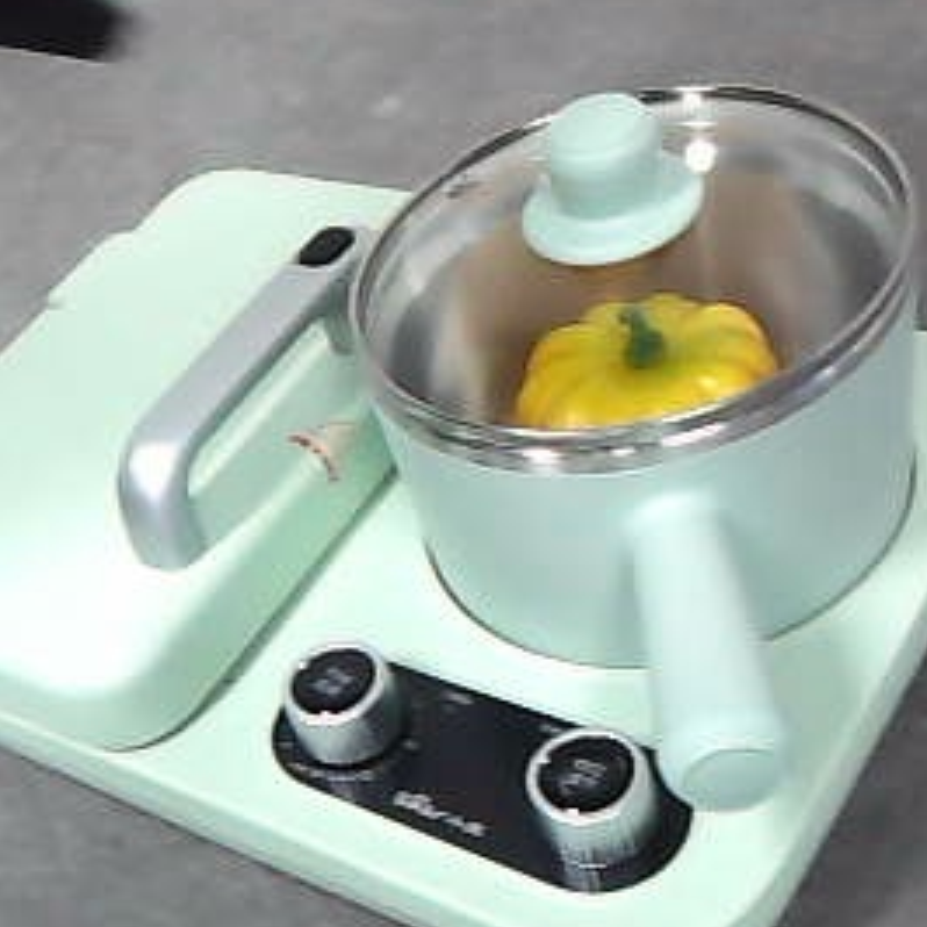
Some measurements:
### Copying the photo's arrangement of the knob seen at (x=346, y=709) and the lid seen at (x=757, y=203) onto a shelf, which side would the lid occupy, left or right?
right

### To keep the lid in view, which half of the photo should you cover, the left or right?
left

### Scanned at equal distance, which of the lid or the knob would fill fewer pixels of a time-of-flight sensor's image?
the knob

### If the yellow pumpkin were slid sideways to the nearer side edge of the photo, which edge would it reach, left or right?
right

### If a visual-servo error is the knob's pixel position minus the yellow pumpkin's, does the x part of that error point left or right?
left

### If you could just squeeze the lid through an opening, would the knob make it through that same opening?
yes

